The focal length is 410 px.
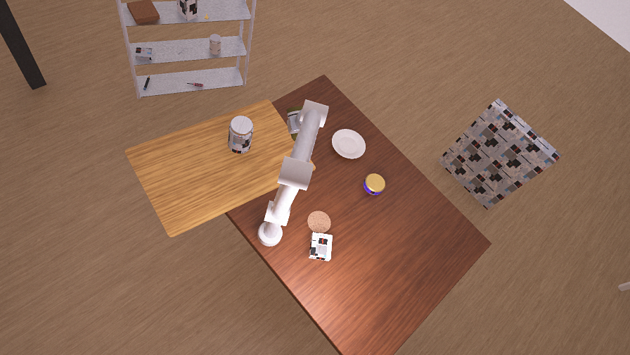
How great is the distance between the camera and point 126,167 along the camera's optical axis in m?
2.389

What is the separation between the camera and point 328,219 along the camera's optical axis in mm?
1521

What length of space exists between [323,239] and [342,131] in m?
0.504

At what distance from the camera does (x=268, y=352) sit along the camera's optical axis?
82.28 inches

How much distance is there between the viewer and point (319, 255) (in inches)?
55.80

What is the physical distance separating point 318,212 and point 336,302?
0.332 metres

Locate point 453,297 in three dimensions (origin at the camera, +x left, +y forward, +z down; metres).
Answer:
(-0.845, 2.478, 0.730)

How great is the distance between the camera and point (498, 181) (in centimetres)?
265.7

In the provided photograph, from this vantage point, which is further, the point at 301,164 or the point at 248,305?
the point at 248,305

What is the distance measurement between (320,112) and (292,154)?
22.7 centimetres

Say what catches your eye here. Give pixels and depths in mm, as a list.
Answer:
- can (374, 184): 1608 mm
- jar (240, 134): 1463 mm
- coaster (318, 222): 1506 mm
- box (320, 246): 1434 mm

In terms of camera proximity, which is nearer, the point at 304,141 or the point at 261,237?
the point at 304,141

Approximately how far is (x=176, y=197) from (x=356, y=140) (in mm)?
761

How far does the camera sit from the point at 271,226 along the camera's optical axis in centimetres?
131.2

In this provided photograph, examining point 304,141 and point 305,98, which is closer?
point 304,141

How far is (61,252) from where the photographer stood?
6.857 feet

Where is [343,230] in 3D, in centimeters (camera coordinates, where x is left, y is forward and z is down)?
(-10.6, 151.8, 19.8)

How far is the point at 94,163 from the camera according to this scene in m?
2.357
